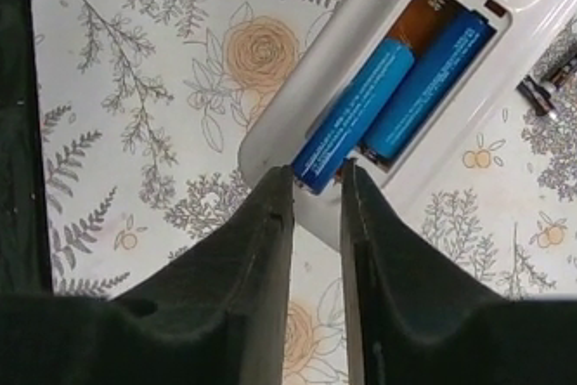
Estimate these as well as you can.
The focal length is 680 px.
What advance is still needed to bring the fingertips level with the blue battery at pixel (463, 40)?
Something like 3.4 cm.
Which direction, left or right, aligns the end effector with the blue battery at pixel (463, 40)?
I'd say right.
